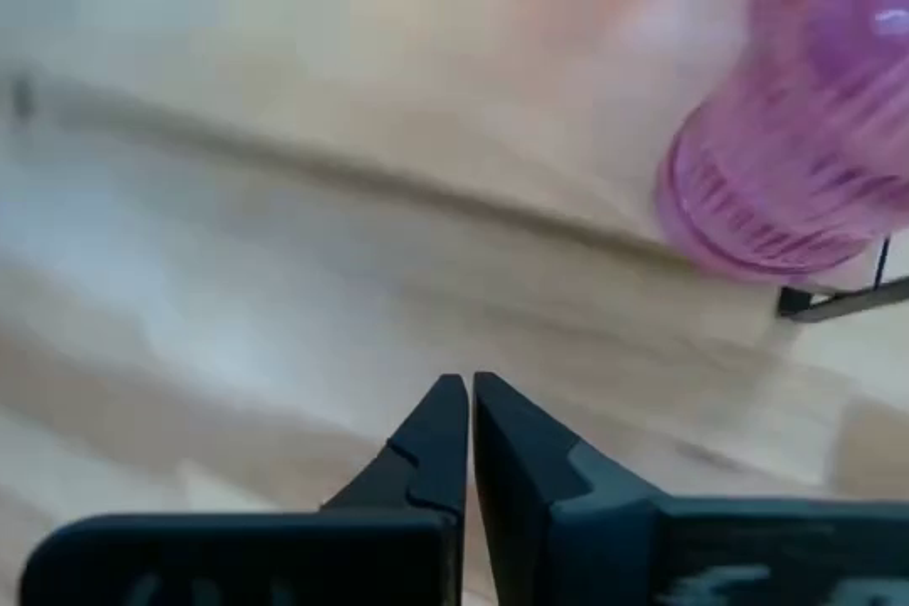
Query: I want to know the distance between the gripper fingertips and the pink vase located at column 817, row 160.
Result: 99 mm
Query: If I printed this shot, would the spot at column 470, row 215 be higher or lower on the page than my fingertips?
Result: higher
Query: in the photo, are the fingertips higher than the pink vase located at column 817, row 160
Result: no
